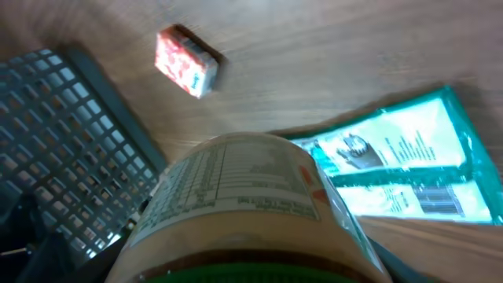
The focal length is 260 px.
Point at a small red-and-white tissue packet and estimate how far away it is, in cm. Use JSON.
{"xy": [185, 63], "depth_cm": 28.8}
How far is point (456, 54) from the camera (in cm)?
16.6
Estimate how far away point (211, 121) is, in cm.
38.2
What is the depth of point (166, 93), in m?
0.404
